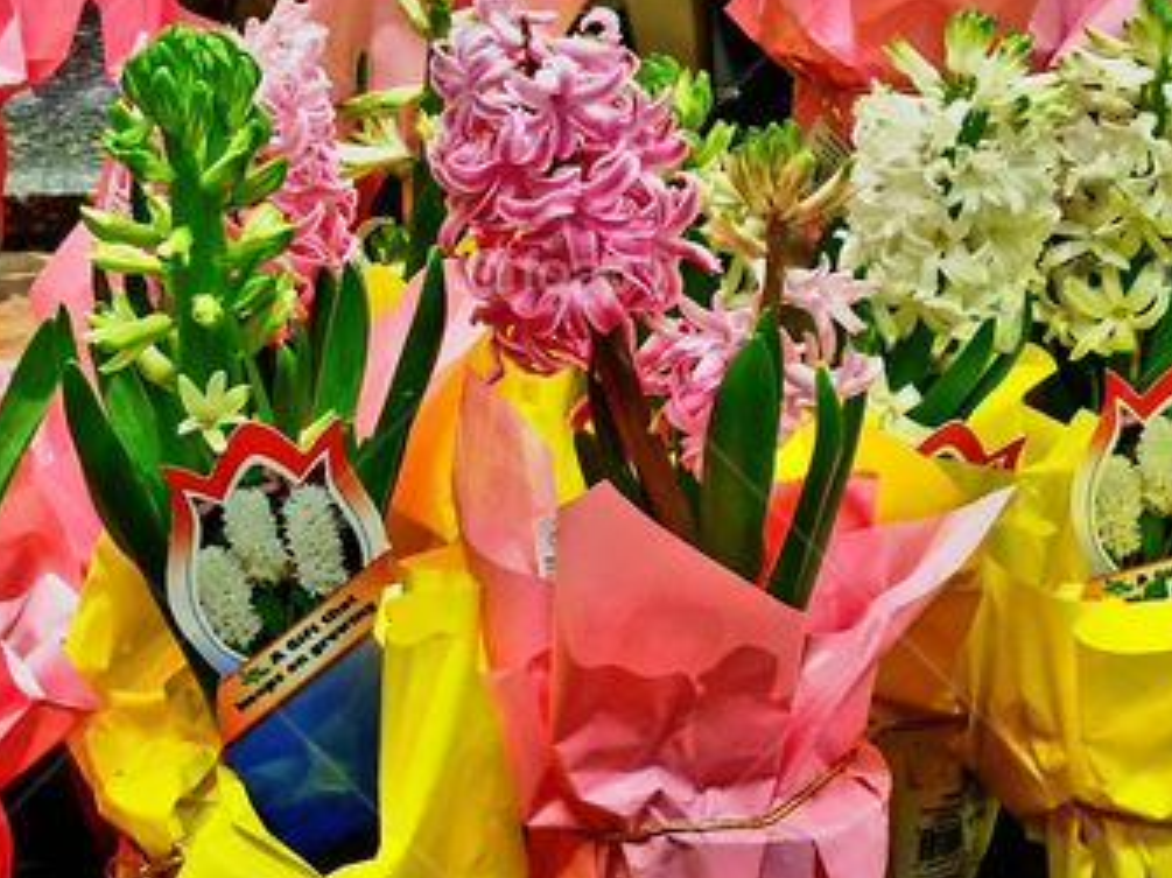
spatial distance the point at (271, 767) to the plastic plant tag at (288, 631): 0.042 metres
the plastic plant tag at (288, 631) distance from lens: 0.949 metres
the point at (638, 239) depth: 0.921 metres
